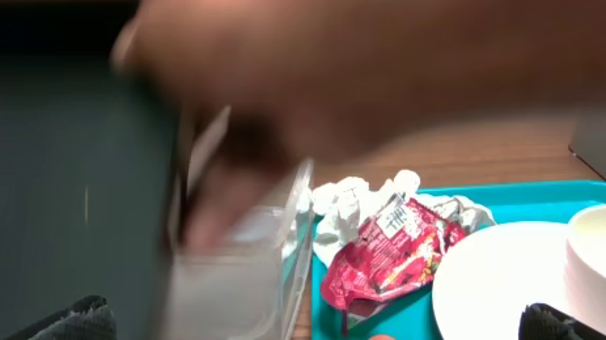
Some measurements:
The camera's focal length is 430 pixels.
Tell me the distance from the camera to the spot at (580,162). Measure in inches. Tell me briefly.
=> I'd say 17.9 inches.
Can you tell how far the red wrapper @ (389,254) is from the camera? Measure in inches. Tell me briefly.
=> Depth: 12.6 inches.
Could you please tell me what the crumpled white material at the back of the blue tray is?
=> It looks like crumpled tissue or paper towel.
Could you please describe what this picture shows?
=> A blurred hand reaches over a clear plastic container beside a blue tray that holds a crumpled red wrapper, white tissues and white items, with gripper tips at the bottom edge.
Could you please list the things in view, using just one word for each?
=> Hand, wrapper, tissue, tray, container, table, gripper
